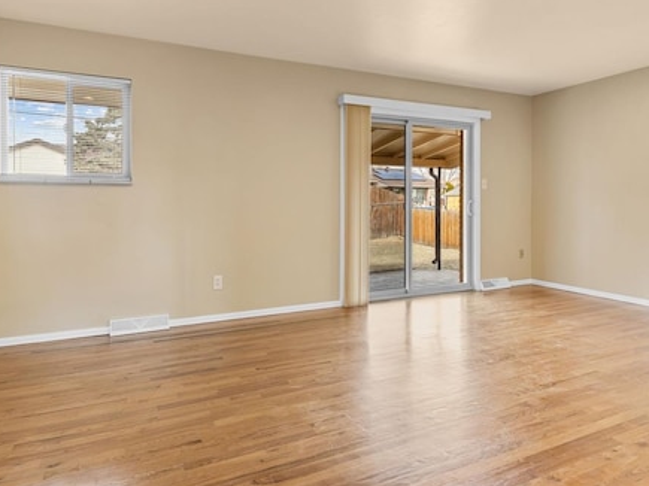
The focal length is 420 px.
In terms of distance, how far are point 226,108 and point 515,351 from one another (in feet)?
10.4

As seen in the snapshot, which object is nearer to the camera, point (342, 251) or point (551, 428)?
point (551, 428)

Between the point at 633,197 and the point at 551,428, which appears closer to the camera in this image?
the point at 551,428

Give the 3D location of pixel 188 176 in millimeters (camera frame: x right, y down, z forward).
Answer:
(-1235, -610, 3683)

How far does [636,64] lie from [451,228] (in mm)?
2563

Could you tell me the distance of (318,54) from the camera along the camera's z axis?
12.7 feet

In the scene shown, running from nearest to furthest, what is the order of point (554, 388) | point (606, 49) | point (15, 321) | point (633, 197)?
point (554, 388) → point (15, 321) → point (606, 49) → point (633, 197)

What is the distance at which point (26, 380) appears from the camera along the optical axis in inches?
102

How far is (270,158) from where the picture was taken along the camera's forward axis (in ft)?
13.3

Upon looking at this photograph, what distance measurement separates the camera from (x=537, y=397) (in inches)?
99.2

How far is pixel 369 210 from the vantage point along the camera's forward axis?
456 cm

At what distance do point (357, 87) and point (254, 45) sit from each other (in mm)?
1288

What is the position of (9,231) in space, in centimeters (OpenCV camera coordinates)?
(-242, -9, 308)

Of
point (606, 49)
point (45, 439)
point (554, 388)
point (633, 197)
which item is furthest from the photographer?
point (633, 197)

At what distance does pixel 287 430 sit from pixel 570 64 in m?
4.46

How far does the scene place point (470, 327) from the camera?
3861mm

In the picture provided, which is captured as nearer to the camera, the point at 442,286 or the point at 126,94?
the point at 126,94

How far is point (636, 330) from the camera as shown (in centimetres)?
380

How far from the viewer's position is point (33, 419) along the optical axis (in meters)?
2.14

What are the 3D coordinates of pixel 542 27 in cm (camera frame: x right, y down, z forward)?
(175, -175, 334)

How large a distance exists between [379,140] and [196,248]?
244cm

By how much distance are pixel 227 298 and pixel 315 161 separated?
1.63m

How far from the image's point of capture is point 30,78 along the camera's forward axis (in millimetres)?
3062
